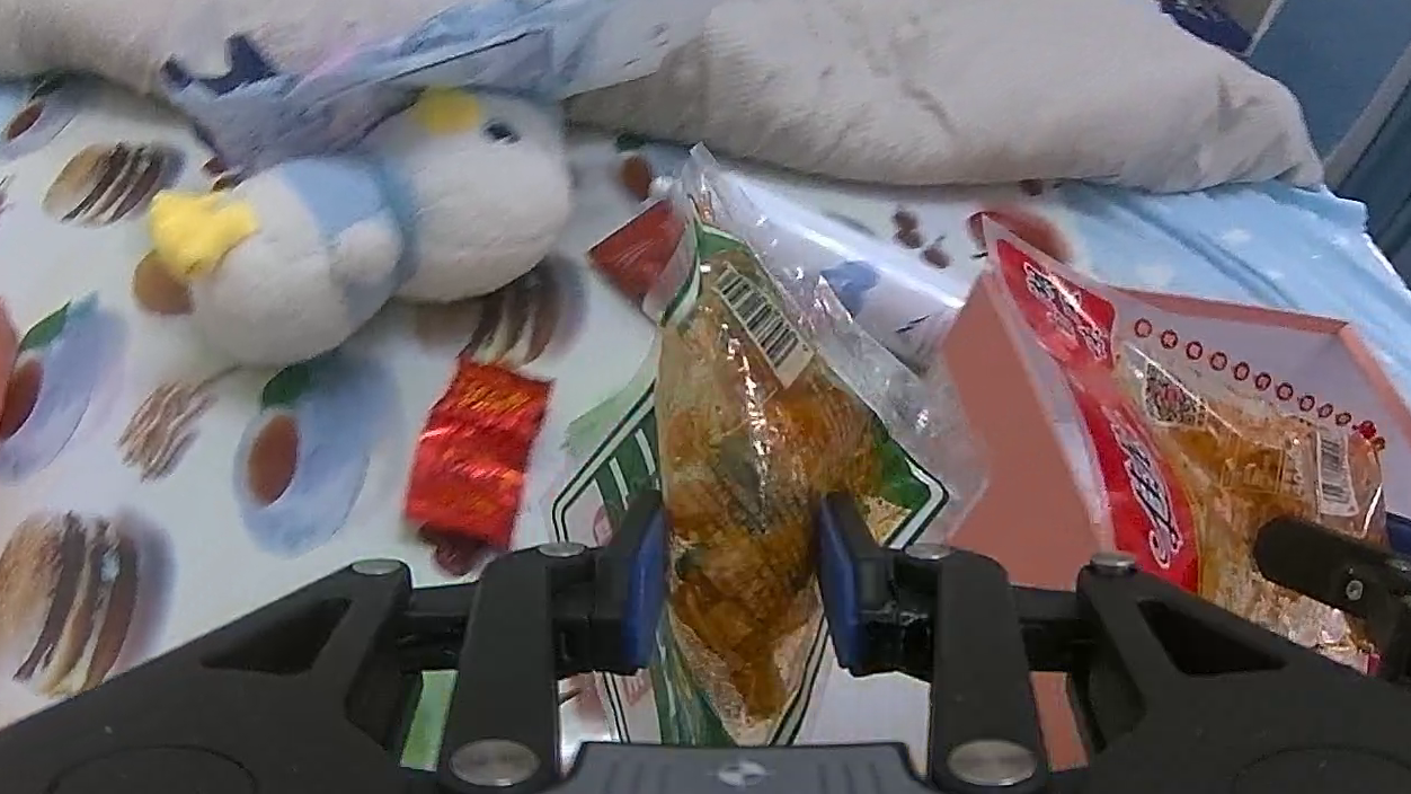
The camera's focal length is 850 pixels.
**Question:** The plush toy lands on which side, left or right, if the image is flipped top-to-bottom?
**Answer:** Left.

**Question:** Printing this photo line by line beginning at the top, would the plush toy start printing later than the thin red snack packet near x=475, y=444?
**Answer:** No.

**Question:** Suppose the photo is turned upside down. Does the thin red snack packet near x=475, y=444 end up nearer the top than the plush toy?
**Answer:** Yes.

